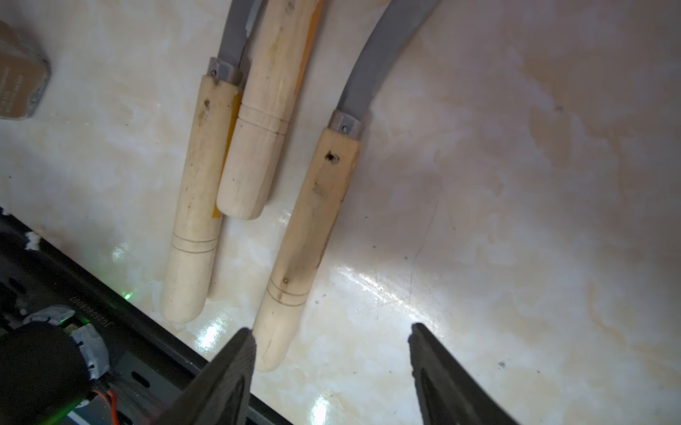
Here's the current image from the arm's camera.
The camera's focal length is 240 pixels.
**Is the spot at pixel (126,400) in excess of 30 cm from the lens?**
No.

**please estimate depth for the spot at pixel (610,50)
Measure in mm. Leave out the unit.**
100

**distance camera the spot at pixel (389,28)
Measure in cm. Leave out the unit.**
11.1

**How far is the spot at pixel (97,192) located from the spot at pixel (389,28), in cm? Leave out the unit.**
20.0

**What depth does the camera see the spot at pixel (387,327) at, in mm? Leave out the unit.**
137

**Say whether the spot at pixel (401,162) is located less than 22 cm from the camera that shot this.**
Yes.

